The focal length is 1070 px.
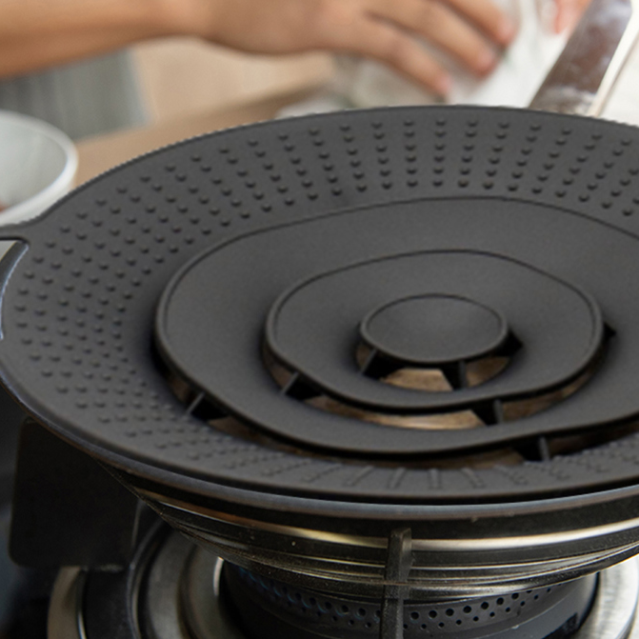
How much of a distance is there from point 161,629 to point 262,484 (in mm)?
198

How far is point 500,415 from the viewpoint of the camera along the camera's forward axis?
374 mm

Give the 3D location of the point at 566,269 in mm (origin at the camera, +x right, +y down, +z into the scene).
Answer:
(104, -21, 447)

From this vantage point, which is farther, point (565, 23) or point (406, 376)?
point (565, 23)

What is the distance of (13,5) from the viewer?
97 centimetres

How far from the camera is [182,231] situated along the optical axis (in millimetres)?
475

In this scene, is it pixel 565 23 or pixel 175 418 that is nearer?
pixel 175 418

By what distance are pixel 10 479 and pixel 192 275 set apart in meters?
0.19

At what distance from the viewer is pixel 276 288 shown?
452 mm

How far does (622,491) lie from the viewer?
283 mm

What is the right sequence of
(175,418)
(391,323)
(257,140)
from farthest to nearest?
(257,140) → (391,323) → (175,418)

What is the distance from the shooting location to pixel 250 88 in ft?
8.98

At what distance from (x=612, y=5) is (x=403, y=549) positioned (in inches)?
16.5

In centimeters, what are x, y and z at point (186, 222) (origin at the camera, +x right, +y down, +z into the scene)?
(-6, -4, 48)

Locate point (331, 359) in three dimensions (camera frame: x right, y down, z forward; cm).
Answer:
(0, 2, 41)

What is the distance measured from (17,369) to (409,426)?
0.14 m

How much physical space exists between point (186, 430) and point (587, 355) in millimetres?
150

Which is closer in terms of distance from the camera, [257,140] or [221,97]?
[257,140]

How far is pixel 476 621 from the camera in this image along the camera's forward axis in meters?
0.41

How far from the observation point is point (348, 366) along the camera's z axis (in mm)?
414

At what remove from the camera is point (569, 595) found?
437 millimetres

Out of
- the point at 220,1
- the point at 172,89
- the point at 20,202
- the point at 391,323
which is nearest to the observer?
the point at 391,323

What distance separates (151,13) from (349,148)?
56cm
